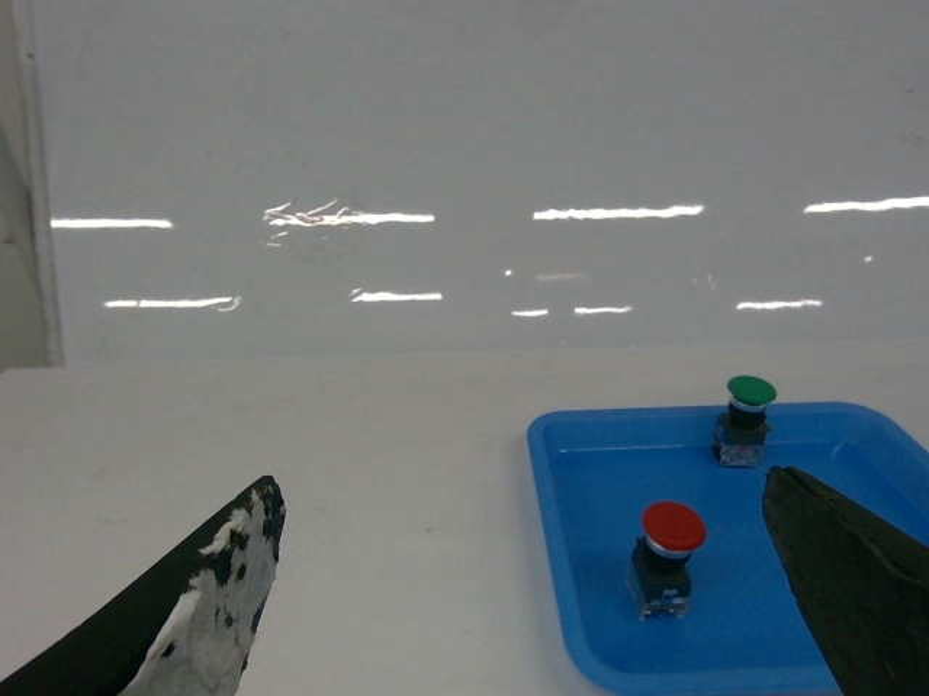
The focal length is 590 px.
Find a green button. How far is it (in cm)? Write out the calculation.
Position in the image: (749, 390)
Edge pixels: (729, 390), (775, 390)
Apparent size = 775 - 729 = 46 px
Real size ≈ 3.9 cm
Distance from the camera = focal length × real size / apparent size = 590 × 3.9 / 46 = 50.0 cm
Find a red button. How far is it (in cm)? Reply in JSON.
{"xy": [672, 525], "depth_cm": 35.6}
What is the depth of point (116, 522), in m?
0.48
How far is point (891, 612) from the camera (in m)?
0.07
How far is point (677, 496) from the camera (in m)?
0.48
